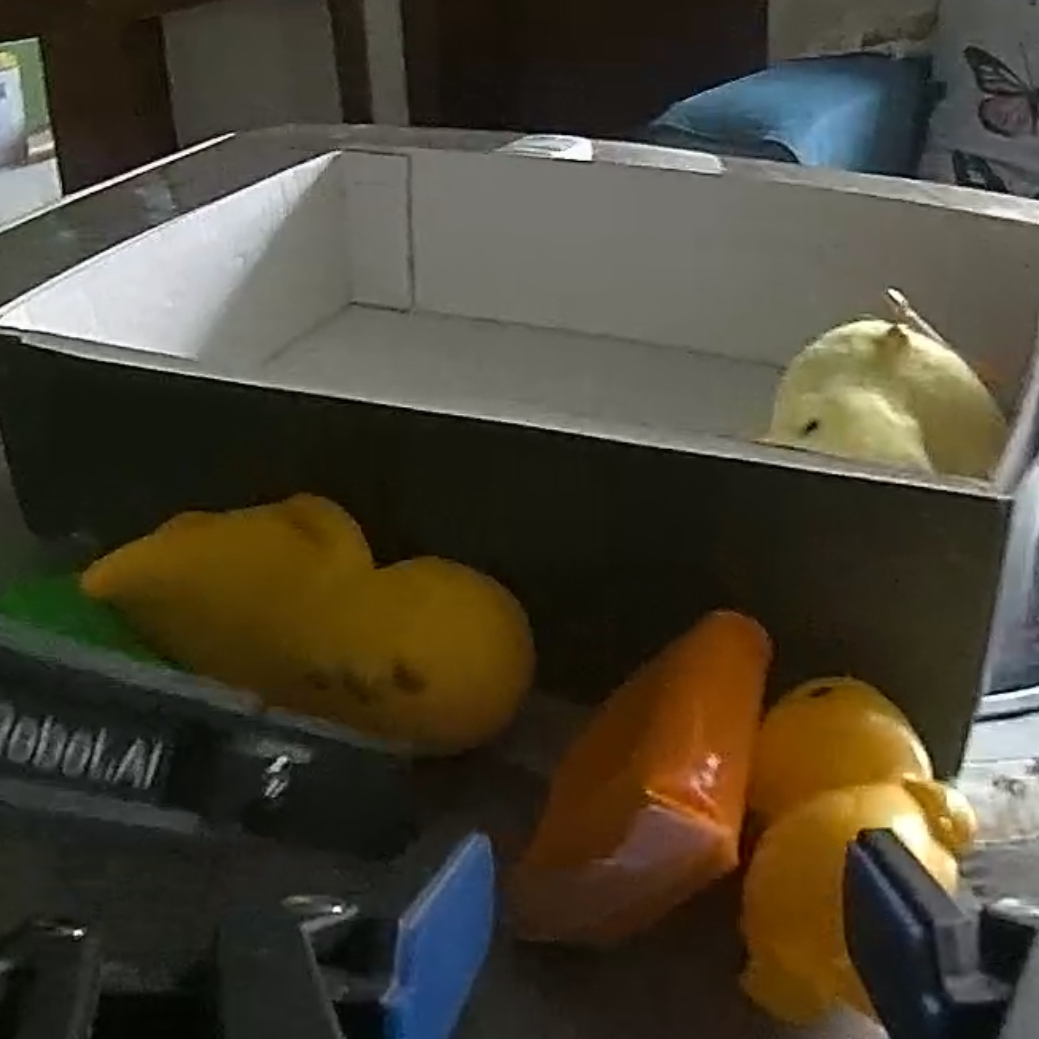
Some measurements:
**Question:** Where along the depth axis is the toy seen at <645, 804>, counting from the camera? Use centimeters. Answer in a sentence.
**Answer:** Looking through the camera, the toy seen at <645, 804> is about 18.1 cm away.

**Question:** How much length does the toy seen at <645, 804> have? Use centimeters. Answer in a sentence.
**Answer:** At full length, the toy seen at <645, 804> measures close to 6.7 cm.

